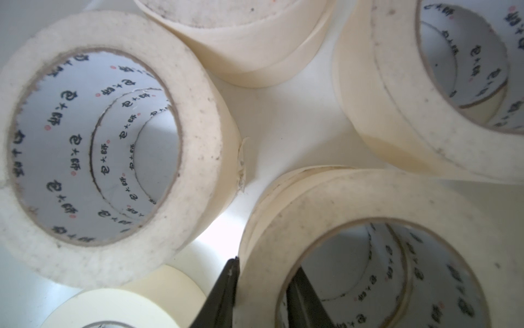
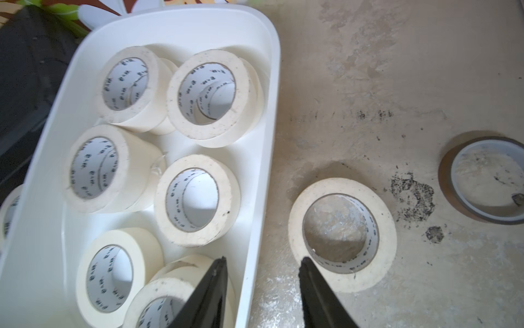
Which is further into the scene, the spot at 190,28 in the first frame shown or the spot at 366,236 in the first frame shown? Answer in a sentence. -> The spot at 366,236 in the first frame shown is the farther one.
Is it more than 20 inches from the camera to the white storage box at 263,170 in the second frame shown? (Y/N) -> N
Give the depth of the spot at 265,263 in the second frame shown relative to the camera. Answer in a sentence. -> It's roughly 9.9 inches from the lens.
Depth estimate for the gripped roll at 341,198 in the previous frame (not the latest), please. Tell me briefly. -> 2.7 inches from the camera.
